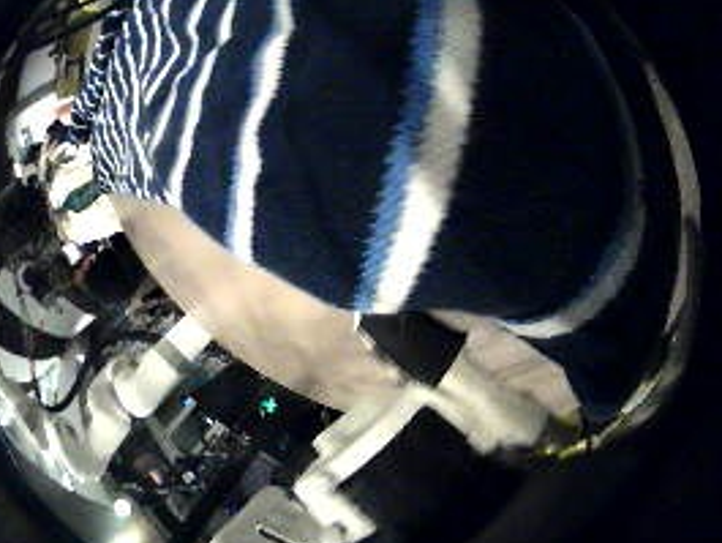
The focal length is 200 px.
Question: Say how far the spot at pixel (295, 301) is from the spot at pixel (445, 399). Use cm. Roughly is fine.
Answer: 14 cm

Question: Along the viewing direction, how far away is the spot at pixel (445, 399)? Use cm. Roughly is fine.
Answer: 15 cm

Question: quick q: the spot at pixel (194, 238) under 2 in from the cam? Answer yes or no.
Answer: No

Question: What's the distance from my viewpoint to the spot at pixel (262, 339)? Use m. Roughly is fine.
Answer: 0.20 m

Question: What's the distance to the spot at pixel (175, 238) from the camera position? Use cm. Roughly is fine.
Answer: 15 cm

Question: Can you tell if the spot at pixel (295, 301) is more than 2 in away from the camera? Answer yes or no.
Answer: Yes

